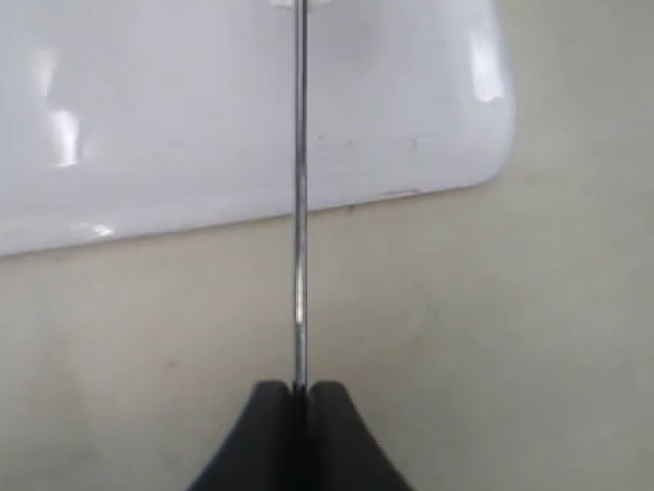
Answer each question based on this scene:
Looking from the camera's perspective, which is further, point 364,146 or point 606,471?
point 606,471

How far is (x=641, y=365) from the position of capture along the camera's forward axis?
316 mm

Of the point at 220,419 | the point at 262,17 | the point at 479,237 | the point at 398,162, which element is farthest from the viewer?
the point at 479,237

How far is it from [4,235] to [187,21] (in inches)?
3.17

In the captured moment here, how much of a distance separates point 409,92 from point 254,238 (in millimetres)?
84

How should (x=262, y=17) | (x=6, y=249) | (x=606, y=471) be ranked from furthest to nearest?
(x=606, y=471) > (x=262, y=17) > (x=6, y=249)

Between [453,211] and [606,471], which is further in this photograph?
[606,471]

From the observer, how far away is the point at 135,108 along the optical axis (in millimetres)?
182

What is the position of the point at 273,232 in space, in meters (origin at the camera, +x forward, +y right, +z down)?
(0.205, -0.016, -0.004)

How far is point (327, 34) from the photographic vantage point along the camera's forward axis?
226 millimetres

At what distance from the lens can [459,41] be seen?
26.6 cm

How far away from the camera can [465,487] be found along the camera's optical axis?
9.48 inches

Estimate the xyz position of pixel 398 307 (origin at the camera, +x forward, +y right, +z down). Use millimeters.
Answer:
(232, 24, 21)

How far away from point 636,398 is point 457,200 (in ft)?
0.429

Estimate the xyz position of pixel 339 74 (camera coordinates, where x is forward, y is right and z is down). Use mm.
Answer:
(227, 4, -56)

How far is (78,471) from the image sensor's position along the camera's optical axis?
0.163 m

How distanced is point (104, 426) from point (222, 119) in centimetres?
8.9

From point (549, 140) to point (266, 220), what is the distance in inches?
5.80

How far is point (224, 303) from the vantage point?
0.192 m

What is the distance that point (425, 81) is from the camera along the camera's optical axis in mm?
251

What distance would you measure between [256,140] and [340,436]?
0.125 meters

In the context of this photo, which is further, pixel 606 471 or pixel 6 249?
pixel 606 471

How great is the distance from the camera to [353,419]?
0.101 meters
